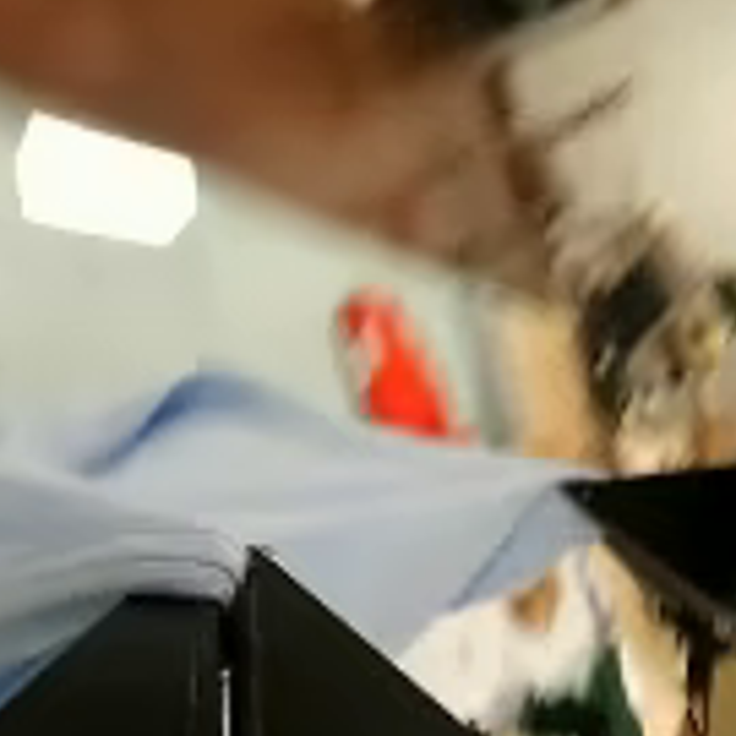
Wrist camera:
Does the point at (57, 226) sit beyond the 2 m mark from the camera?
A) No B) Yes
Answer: A)
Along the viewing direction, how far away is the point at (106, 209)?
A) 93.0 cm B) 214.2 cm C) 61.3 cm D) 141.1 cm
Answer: A)
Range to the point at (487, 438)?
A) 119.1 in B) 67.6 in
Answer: B)
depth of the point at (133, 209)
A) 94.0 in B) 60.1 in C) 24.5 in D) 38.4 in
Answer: D)
